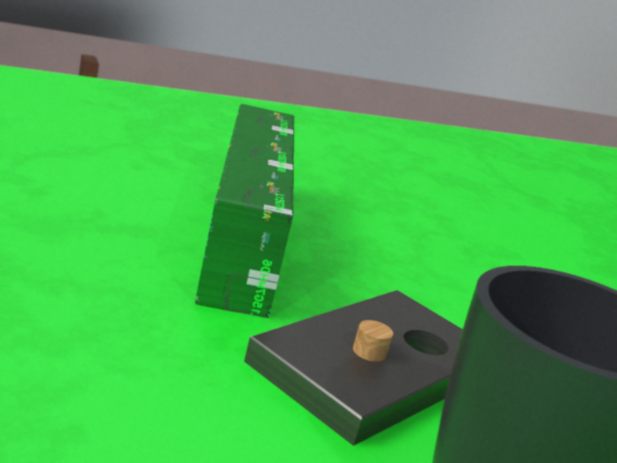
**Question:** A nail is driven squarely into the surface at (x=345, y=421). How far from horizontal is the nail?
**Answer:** 0°

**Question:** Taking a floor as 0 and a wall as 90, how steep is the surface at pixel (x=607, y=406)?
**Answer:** 89°

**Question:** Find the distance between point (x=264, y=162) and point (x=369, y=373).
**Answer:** 4.2in

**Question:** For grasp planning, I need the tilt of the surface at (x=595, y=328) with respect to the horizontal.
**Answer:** 87°

